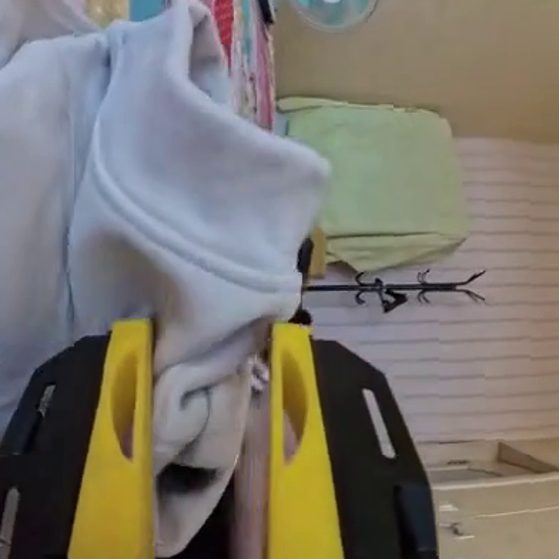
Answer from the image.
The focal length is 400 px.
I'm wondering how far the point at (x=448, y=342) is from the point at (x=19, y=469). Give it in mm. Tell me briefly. The distance of the point at (x=19, y=469) from the point at (x=448, y=342) is about 2539 millimeters.
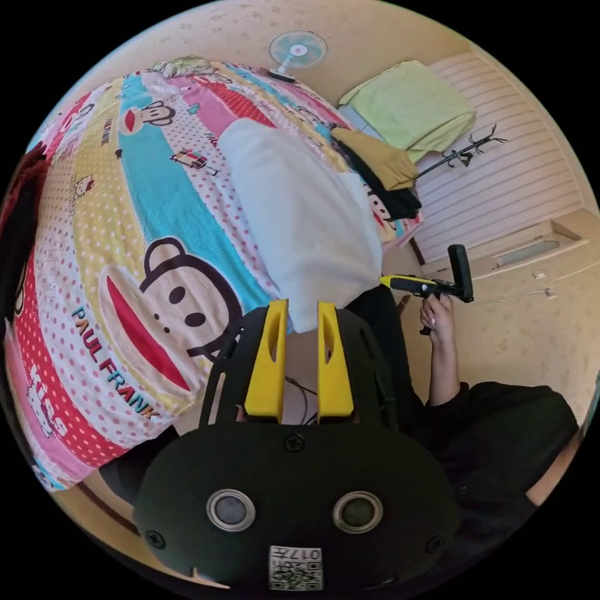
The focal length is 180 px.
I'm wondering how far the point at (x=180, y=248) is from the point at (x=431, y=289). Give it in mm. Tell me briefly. The distance of the point at (x=431, y=289) from the point at (x=180, y=248) is about 396 millimeters.
